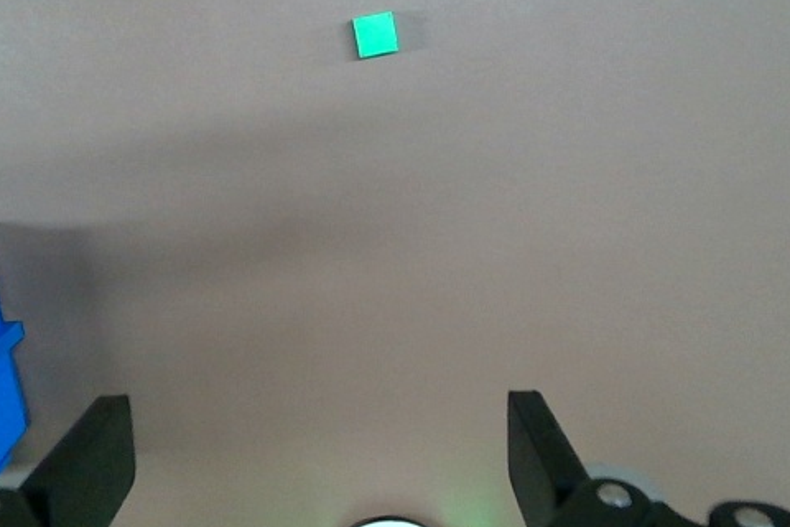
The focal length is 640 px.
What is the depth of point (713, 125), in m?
0.61
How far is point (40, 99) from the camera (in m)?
0.61
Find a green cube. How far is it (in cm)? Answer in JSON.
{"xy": [376, 30], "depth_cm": 56.9}
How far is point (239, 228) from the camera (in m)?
0.64
